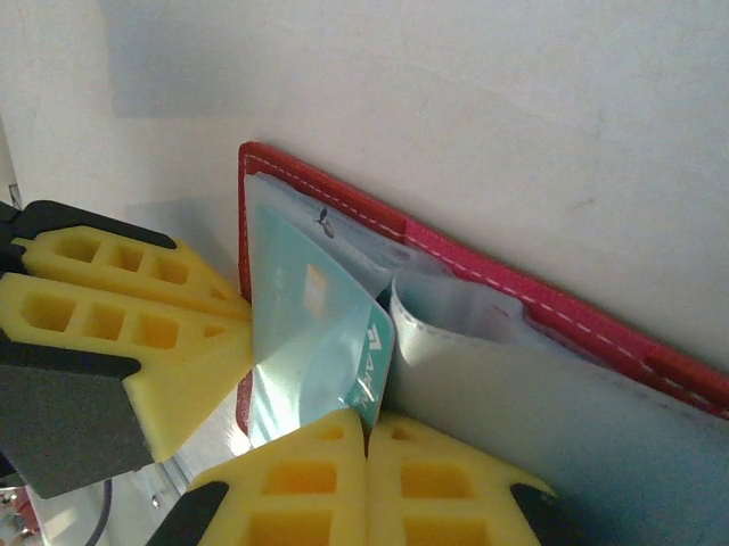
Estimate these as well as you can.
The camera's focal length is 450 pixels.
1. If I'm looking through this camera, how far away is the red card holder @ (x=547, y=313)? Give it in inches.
roughly 2.6 inches
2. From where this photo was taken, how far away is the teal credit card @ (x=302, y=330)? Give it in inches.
roughly 4.0 inches
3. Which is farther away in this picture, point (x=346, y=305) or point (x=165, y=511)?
point (x=165, y=511)
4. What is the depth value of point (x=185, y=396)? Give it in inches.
roughly 4.4 inches
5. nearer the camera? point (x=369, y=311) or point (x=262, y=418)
point (x=369, y=311)
